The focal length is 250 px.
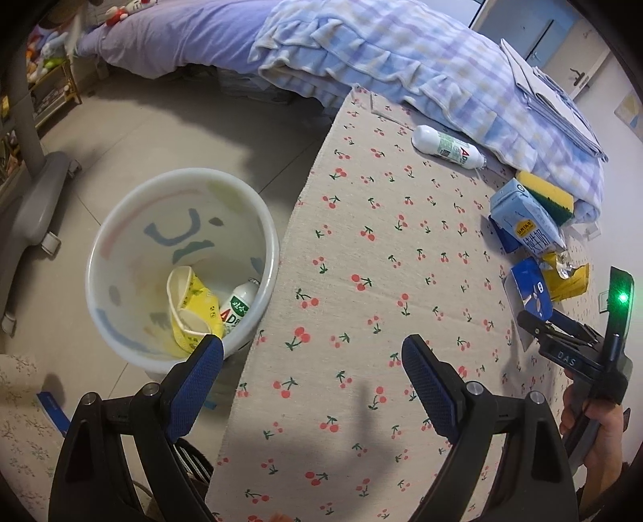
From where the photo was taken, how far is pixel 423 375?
0.275ft

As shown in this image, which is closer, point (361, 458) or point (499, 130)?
point (361, 458)

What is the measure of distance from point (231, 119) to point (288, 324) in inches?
30.02

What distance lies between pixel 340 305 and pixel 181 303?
231 millimetres

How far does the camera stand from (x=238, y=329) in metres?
0.166

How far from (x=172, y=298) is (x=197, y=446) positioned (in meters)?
0.323

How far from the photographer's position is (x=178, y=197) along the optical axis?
0.229 meters

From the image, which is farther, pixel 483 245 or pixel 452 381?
pixel 483 245

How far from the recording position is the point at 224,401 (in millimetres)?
302

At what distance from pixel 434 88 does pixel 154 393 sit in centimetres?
41.1

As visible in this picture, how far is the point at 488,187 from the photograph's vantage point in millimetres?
294

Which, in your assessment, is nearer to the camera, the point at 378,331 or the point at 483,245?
the point at 378,331

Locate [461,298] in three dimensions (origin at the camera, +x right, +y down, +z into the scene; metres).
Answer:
(0.145, 0.027, 0.212)

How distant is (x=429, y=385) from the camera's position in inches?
3.09

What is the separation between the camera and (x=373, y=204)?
226 millimetres

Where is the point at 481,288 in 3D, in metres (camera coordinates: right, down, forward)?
(0.179, 0.018, 0.222)

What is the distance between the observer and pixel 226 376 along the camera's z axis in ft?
1.033

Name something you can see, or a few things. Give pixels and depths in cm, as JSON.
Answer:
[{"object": "cherry-print table", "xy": [362, 241], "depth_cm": 20.9}]
